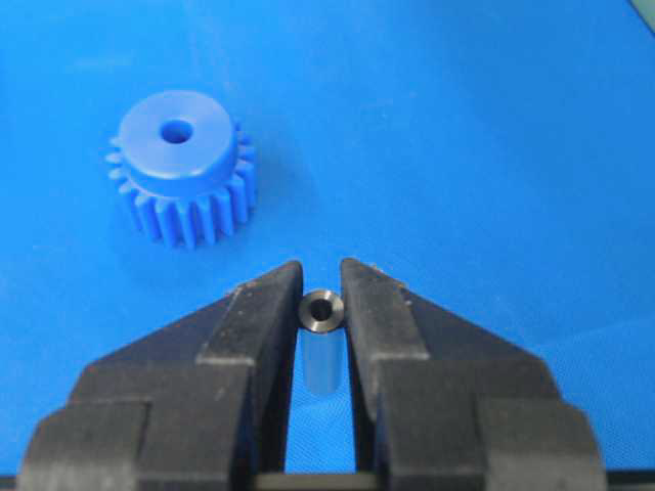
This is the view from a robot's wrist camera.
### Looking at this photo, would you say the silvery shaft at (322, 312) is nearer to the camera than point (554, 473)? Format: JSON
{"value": false}

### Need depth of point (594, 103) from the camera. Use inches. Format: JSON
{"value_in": 14}

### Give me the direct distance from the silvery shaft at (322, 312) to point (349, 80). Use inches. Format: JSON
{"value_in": 9}

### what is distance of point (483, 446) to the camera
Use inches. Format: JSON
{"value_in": 3}

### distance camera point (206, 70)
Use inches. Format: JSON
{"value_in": 14}

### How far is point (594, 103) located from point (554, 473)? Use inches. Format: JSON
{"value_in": 13}

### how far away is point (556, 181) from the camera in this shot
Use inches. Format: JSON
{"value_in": 13}

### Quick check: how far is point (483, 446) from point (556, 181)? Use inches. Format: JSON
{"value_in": 11}

